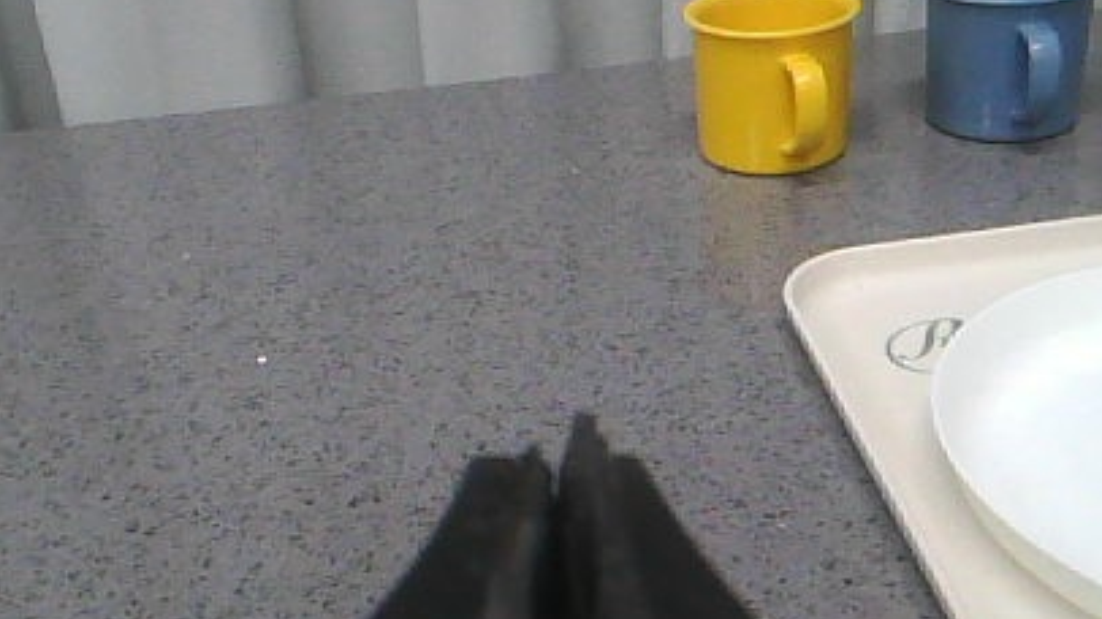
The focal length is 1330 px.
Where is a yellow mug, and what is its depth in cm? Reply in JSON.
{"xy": [772, 50], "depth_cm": 55.2}
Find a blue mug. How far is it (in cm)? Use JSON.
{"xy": [1008, 12], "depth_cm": 56.3}
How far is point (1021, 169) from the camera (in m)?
0.569
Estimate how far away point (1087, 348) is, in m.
0.426
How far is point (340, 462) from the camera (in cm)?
41.5
